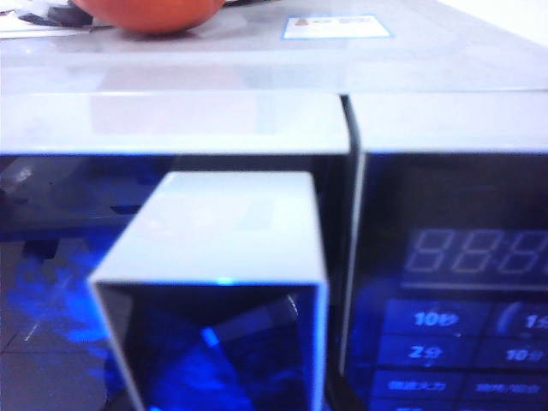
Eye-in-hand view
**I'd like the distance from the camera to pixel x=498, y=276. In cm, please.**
about 9.6 centimetres

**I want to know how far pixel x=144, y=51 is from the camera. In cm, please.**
about 14.3 centimetres

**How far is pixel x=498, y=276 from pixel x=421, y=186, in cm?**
about 3.5 centimetres

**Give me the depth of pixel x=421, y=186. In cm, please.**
about 8.2 centimetres

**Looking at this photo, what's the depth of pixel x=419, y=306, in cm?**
about 10.3 centimetres

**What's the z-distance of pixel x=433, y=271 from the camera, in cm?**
about 9.6 centimetres

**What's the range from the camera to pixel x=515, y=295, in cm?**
about 9.9 centimetres

